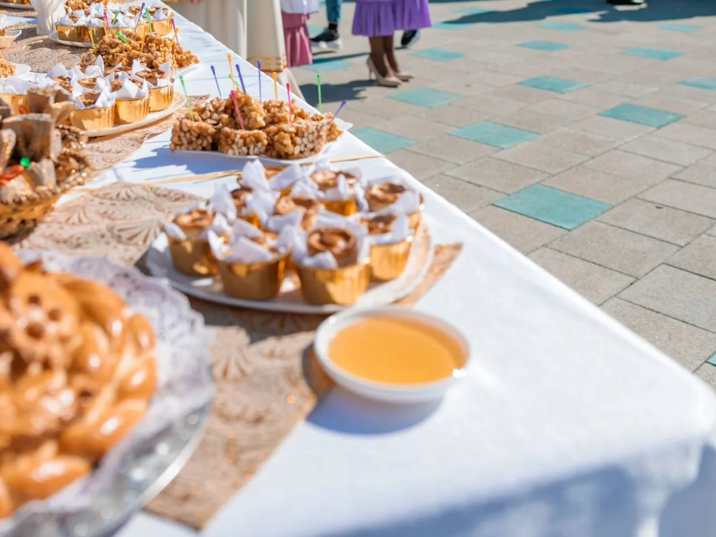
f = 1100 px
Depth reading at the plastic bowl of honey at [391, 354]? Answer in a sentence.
Seen from the camera, the plastic bowl of honey at [391, 354] lies at a depth of 90.1 cm.

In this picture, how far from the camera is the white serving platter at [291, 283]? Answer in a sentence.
Seen from the camera, the white serving platter at [291, 283] lies at a depth of 101.7 cm.

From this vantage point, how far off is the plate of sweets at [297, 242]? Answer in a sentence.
The distance from the camera to the plate of sweets at [297, 242] is 97.3 cm.

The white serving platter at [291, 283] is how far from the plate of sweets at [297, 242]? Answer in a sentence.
Going straight from the plate of sweets at [297, 242] to the white serving platter at [291, 283] covers 5.8 cm.

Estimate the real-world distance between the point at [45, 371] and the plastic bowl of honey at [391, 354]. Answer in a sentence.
The Euclidean distance from the point at [45, 371] to the plastic bowl of honey at [391, 354] measures 29.3 cm.

